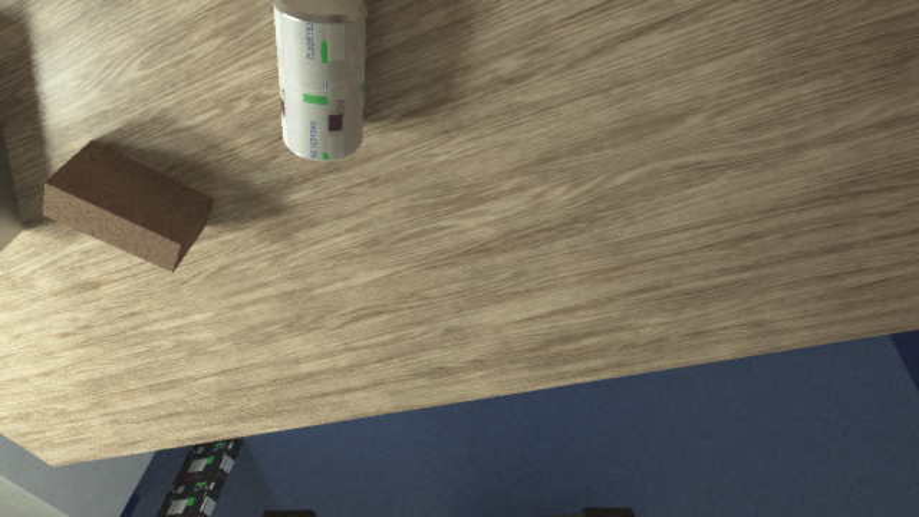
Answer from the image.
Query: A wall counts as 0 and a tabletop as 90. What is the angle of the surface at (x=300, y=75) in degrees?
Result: 79 degrees
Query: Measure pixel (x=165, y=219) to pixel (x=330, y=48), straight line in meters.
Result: 0.267 m
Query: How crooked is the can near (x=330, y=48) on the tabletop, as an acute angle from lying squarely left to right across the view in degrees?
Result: 82 degrees
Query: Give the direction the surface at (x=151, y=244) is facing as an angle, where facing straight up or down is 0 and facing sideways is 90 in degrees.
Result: 0 degrees
